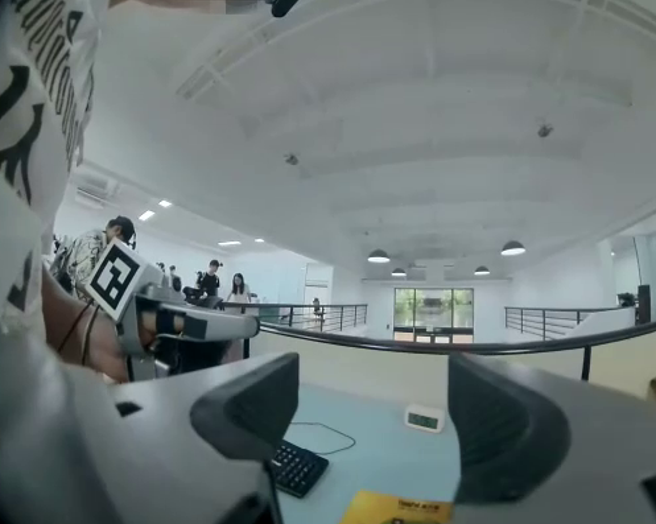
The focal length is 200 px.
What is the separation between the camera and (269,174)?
342.8cm

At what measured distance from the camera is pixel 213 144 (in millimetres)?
2474

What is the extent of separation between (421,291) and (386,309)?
57.11 inches

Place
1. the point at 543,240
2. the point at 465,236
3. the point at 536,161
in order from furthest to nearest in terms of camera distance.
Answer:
1. the point at 465,236
2. the point at 543,240
3. the point at 536,161

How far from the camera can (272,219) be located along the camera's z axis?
372.9 centimetres

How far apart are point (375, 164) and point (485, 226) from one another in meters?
3.653

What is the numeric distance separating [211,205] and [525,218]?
6864mm

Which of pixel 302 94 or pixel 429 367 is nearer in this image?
pixel 429 367

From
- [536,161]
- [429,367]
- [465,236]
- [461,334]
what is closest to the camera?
[429,367]

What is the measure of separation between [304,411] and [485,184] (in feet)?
14.956

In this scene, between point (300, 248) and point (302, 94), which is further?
point (300, 248)

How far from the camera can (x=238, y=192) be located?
302.6 centimetres

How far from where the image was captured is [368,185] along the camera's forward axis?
3.908 meters

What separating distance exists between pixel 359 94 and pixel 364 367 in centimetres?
291.4

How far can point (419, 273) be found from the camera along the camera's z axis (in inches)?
259.09

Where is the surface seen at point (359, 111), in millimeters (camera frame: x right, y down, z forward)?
(359, -2095, 2309)

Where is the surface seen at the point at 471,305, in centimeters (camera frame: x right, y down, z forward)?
(493.4, 160.4, 565.9)

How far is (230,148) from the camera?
8.883 feet

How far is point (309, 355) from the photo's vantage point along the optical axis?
3.254ft

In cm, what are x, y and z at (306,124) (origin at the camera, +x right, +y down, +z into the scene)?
(-39.3, -205.9, 265.4)

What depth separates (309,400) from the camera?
2.590ft

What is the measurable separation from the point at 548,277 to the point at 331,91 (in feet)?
20.237
